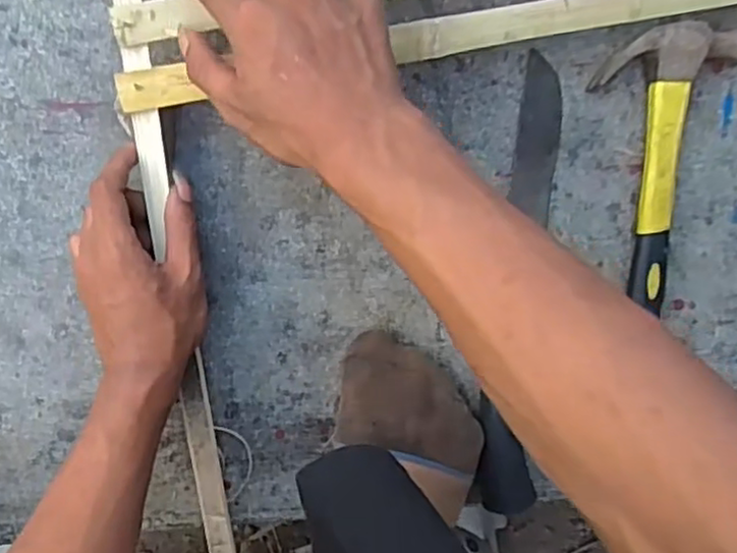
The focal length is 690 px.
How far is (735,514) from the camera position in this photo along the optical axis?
240mm

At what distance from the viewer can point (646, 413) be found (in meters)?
0.256

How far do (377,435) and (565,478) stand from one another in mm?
177

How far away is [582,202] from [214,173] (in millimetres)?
245

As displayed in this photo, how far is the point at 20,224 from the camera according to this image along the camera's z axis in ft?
1.394

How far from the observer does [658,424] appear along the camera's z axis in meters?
0.254

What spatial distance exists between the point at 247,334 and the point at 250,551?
16.23 inches

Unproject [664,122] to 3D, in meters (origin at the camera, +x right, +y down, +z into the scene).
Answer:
(0.180, -0.094, 0.473)

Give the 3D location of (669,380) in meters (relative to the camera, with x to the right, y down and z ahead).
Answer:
(0.103, 0.037, 0.260)

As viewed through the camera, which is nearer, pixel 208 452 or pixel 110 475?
pixel 110 475

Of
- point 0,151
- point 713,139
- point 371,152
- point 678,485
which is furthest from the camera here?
point 713,139

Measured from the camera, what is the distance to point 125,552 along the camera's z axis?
1.079 ft

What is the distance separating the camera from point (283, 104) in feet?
1.139

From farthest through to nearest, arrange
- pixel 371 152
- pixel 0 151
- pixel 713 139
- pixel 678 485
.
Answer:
1. pixel 713 139
2. pixel 0 151
3. pixel 371 152
4. pixel 678 485

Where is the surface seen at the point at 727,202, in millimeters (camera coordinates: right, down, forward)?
(232, -47, 505)

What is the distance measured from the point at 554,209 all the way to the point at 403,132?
0.615 feet

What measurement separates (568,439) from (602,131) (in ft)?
0.892

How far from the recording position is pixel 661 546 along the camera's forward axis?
25.4 centimetres

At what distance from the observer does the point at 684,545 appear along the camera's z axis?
0.811 ft

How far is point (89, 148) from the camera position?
43.0cm

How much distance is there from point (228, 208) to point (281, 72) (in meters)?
0.128

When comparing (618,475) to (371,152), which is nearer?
(618,475)

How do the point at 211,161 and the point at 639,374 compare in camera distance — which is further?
the point at 211,161
